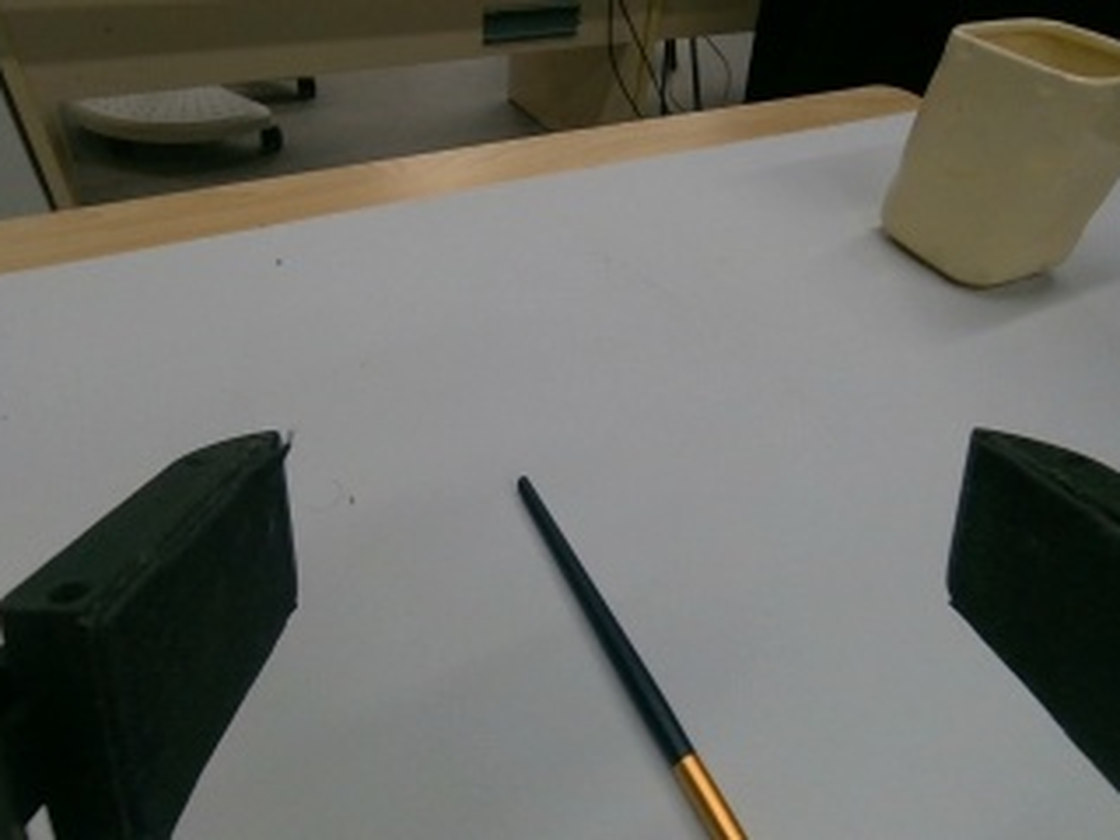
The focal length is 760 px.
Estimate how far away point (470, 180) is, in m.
0.484
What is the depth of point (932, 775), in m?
0.207
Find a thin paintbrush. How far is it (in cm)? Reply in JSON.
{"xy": [694, 778], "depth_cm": 19.8}
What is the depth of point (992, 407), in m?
0.326
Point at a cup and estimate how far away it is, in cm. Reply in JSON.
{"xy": [1044, 96], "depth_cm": 33.0}
